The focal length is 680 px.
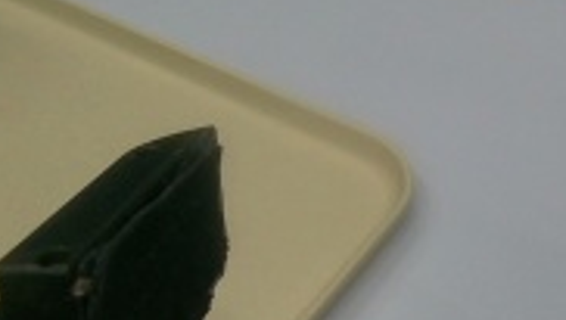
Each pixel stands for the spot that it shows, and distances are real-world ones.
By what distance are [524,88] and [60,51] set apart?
0.238 metres

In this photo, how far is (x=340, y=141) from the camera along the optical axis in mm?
301

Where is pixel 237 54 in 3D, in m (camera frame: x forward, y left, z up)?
(0.369, 0.022, 0.056)

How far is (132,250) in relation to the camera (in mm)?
74

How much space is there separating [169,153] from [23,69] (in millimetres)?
297

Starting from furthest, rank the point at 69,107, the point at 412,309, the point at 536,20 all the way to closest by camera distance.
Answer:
the point at 536,20 → the point at 69,107 → the point at 412,309

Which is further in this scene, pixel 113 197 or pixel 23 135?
pixel 23 135

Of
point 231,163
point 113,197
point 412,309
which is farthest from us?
point 231,163

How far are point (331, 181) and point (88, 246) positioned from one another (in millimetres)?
222

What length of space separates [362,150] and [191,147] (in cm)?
21.2

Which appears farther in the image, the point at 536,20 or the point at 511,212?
the point at 536,20

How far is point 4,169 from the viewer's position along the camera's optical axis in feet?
1.001

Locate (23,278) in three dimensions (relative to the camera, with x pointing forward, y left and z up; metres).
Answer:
(0.068, 0.023, -0.011)

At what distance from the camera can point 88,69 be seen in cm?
35.8

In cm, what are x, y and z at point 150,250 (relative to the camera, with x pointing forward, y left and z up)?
(7.8, 1.4, -1.0)

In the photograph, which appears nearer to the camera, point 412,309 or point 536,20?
point 412,309

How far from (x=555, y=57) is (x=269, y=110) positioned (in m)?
0.165

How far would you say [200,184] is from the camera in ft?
0.285

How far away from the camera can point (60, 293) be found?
68 mm

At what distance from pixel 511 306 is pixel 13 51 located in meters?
0.276

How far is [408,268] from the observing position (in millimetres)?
255

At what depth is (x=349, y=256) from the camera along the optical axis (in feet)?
0.852

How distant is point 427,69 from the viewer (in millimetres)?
352
